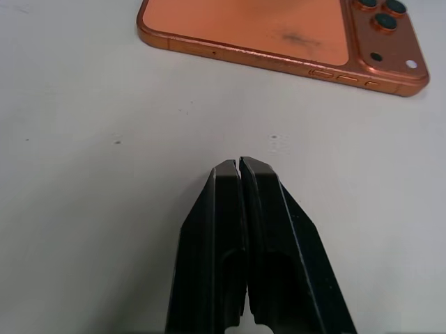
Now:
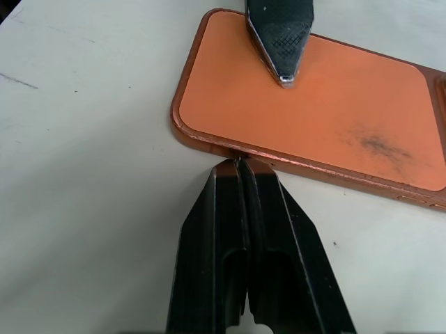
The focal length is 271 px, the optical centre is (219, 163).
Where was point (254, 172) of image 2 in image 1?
on the gripper
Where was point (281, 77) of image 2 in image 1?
moved
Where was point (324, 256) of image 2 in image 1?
on the gripper
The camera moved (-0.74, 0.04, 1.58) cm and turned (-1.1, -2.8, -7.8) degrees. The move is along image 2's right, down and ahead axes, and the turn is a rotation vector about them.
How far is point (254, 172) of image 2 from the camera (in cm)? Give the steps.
In image 1: it moves with the camera, so can't triangulate
Depth by eye ≈ 7.5 cm
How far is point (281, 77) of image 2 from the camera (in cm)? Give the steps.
In image 1: it moved, so can't triangulate
Depth by eye ≈ 10.9 cm
